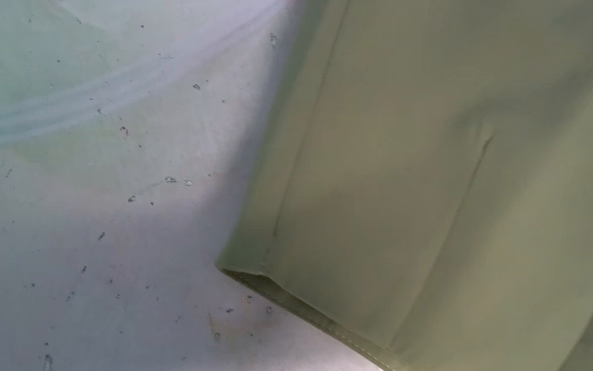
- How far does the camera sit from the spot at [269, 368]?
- I'd estimate 16.1 cm.
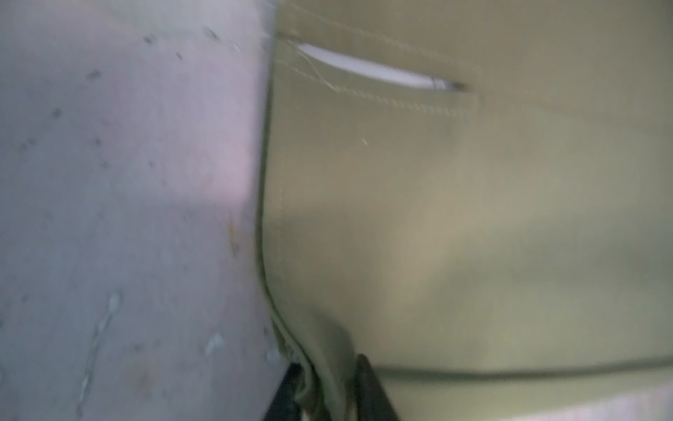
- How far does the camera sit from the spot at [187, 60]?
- I'd estimate 8.8 cm.
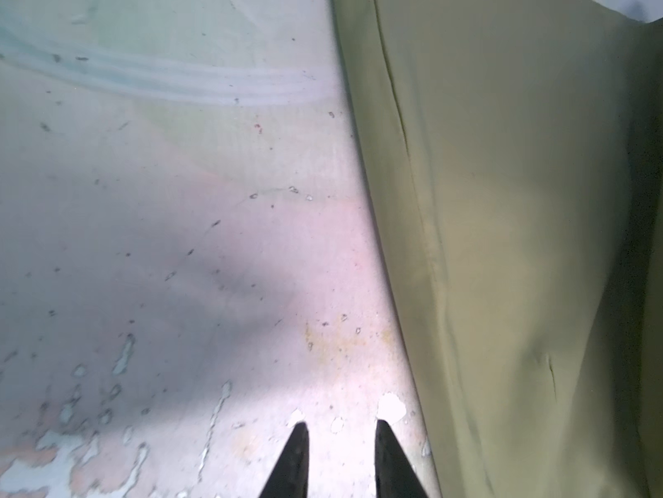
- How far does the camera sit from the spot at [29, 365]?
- I'd estimate 11.3 cm.
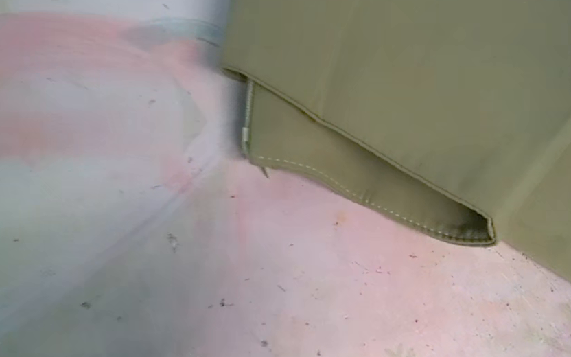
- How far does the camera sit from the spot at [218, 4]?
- I'd estimate 26.8 cm.
